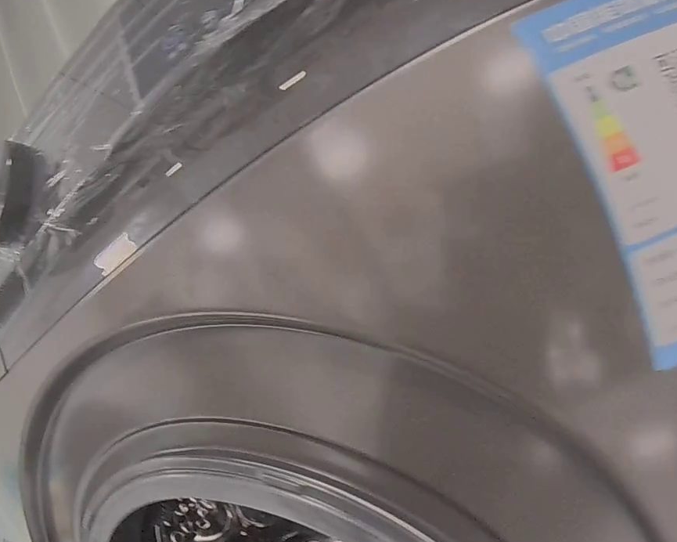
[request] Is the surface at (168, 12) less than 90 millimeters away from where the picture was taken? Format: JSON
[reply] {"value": false}
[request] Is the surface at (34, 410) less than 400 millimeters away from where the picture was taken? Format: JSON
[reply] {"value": true}
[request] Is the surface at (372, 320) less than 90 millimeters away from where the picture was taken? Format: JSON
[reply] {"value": false}
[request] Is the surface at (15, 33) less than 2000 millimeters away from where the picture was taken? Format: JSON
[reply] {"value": true}
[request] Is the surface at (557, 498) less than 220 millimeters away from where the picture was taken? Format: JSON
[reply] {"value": true}
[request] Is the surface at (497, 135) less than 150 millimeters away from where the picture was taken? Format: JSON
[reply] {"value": true}
